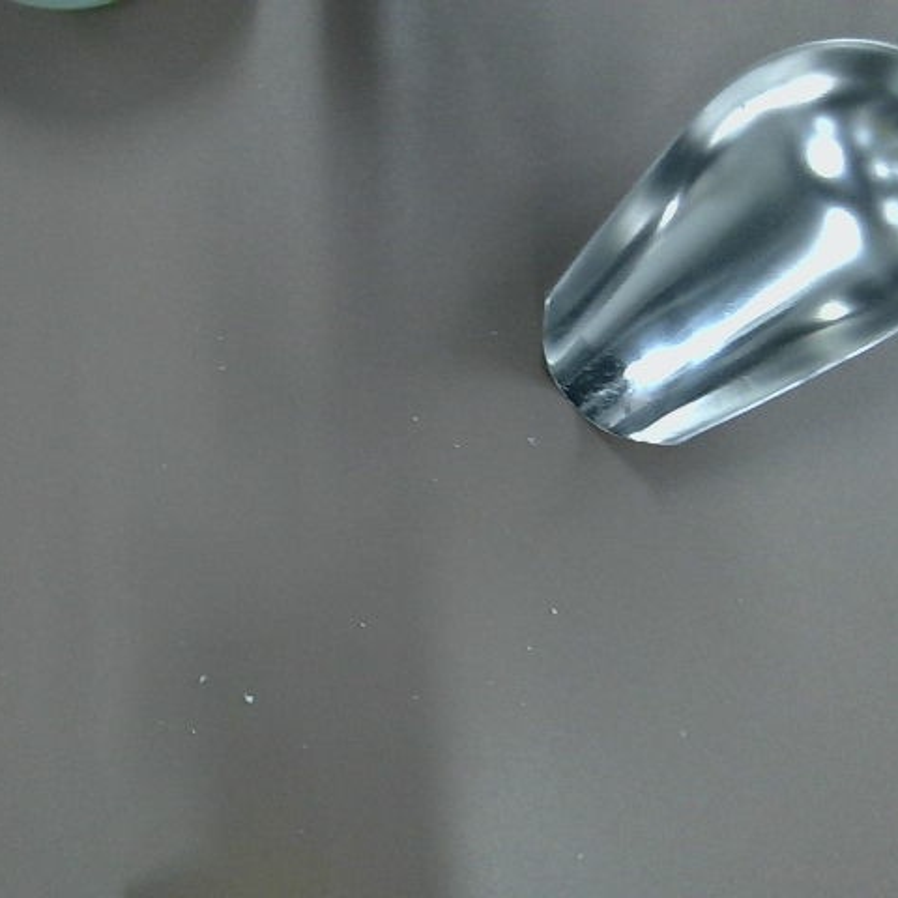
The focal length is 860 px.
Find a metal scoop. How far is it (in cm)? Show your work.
Pixel: (779, 244)
Endpoints: (692, 123), (828, 367)
Size in the image = √((828 - 692)² + (367 - 123)²) = 279 px
Actual size ≈ 9.5 cm
Distance = focal length × actual size / size in the image = 860 × 9.5 / 279 = 29.3 cm
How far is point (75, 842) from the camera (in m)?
0.331
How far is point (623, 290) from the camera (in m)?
0.306
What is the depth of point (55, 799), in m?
0.333
